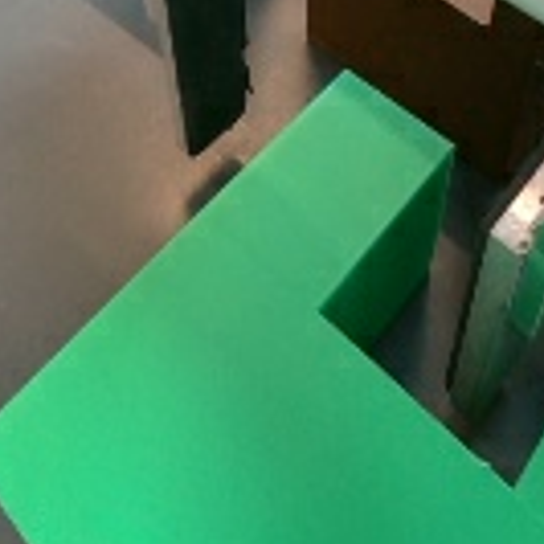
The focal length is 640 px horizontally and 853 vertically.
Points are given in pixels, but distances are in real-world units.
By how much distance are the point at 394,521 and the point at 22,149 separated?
13.8 cm

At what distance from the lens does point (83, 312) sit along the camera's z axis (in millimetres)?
156

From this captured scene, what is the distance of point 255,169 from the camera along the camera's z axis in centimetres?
13.4

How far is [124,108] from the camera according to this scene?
0.19 meters

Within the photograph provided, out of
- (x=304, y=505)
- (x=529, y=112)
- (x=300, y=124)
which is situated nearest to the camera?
(x=304, y=505)

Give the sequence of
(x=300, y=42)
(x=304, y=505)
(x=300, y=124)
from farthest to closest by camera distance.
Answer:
(x=300, y=42) > (x=300, y=124) > (x=304, y=505)

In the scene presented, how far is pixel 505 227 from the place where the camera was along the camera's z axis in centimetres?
11.0

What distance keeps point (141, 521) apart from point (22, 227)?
9.1 cm

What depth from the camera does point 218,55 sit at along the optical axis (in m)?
0.17

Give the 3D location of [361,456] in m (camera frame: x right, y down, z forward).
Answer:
(0.014, 0.022, 0.100)

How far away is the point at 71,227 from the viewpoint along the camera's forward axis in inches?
6.67

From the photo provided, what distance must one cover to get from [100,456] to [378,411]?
4.7 cm

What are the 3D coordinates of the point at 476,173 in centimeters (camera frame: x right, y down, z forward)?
(5.6, -2.0, 17.6)

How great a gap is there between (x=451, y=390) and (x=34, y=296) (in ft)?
0.33

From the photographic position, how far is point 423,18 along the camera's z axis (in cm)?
17.1

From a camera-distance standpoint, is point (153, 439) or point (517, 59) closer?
point (153, 439)

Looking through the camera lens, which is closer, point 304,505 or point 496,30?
point 304,505

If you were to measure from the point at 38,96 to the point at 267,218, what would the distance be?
10.3 cm

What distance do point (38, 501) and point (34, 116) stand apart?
0.11 meters

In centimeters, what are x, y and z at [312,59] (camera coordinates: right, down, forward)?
(1.3, -4.9, 20.2)

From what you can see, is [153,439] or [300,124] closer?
[153,439]

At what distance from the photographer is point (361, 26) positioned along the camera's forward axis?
189mm

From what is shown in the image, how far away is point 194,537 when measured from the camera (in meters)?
0.10
